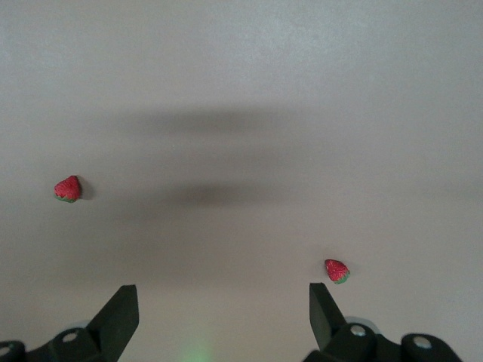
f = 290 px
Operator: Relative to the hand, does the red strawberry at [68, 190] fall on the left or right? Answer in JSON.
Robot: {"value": "left"}
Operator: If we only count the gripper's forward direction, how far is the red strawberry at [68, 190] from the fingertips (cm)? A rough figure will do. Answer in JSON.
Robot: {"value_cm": 24}
